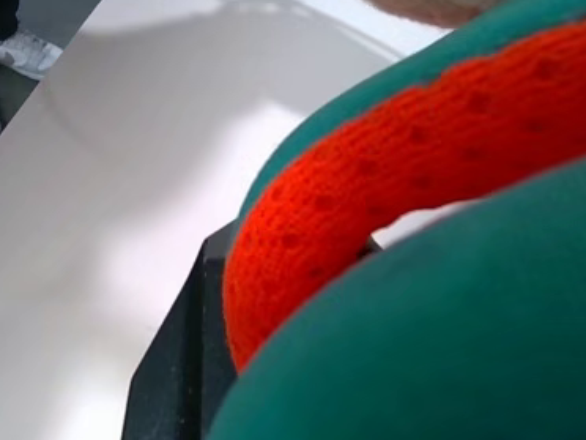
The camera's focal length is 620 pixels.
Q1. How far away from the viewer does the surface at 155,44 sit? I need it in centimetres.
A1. 31.8 centimetres

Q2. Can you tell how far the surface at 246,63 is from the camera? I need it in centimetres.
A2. 33.0 centimetres

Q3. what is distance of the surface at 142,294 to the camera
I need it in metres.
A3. 0.233 metres

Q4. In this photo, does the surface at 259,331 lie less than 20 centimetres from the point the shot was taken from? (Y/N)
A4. Y

